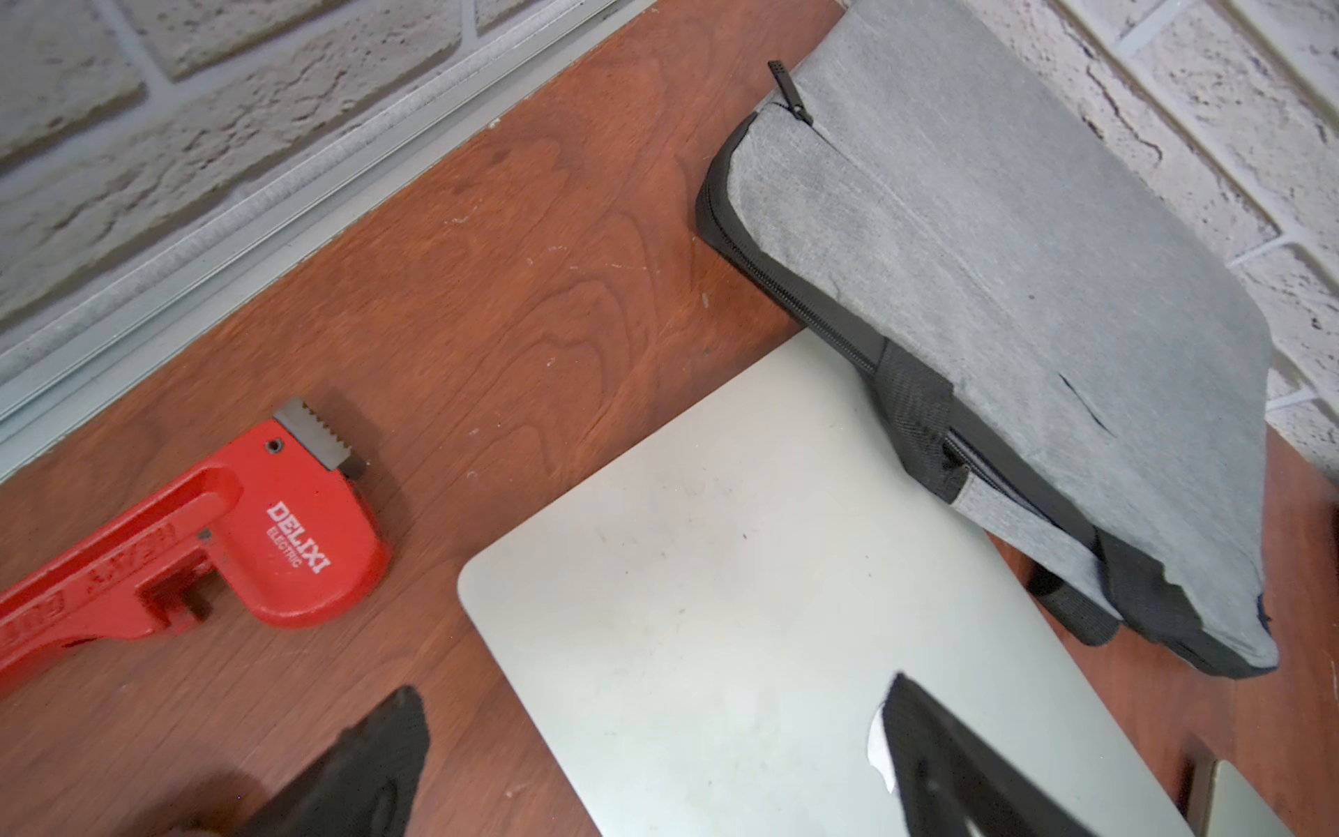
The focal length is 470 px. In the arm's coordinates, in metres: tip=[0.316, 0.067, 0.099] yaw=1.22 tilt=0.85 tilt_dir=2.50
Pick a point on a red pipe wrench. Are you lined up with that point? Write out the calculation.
Red pipe wrench: pixel (217, 543)
Spot straight below the gripper: (592, 655)
Error right in the image ≈ -0.114 m
Error up in the image ≈ 0.032 m
Image right, in the arm's axes = (cos(yaw), sin(yaw)) = (cos(1.22), sin(1.22)) = (0.344, 0.939)
Image up, in the arm's axes = (-sin(yaw), cos(yaw)) = (-0.939, 0.344)
Move = error right * image right + error up * image up = -0.114 * (0.344, 0.939) + 0.032 * (-0.939, 0.344) = (-0.069, -0.096) m
Goal = tip + move = (0.316, 0.067) + (-0.069, -0.096) = (0.247, -0.029) m
Length of the move = sqrt((-0.069)^2 + (-0.096)^2) = 0.118 m
Lined up (within 0.02 m)? 0.118 >= 0.02, so no
